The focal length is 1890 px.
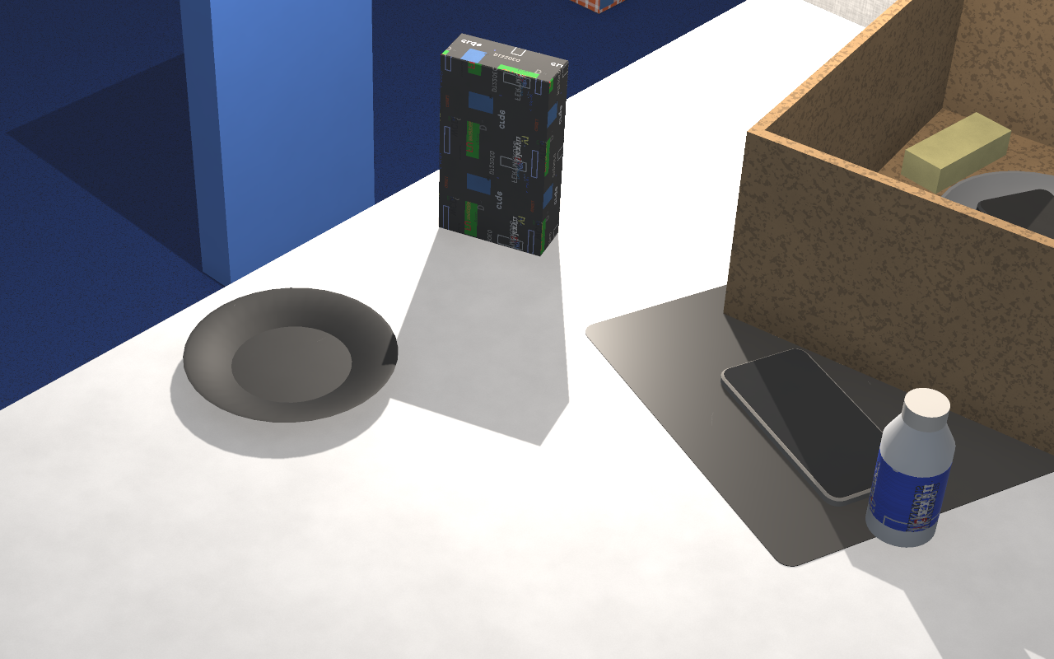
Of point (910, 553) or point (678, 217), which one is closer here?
point (910, 553)

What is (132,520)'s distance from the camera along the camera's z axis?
1.292 meters

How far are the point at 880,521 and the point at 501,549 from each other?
0.260 meters

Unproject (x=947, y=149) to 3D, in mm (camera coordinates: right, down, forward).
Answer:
(366, -157, 1646)

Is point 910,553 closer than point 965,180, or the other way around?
point 910,553

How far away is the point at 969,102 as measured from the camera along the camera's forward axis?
172.9 cm

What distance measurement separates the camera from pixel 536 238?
1539 mm

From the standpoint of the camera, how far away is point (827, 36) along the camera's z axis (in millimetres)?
1854

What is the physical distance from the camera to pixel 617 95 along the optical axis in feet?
5.749

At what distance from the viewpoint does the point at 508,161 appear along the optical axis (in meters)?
1.505

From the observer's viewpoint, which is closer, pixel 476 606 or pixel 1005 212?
pixel 476 606

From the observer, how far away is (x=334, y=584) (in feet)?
4.108

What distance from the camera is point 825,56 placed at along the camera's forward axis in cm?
182.3

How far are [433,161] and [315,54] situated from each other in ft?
1.402

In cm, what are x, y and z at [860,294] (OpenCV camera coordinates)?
(24.8, -2.6, 140.8)

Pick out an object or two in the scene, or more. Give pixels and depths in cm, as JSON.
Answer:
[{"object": "phone", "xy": [809, 422], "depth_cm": 138.5}, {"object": "block", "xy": [955, 152], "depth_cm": 164.3}]

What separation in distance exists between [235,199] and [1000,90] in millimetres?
1272

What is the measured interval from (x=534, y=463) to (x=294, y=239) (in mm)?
1506
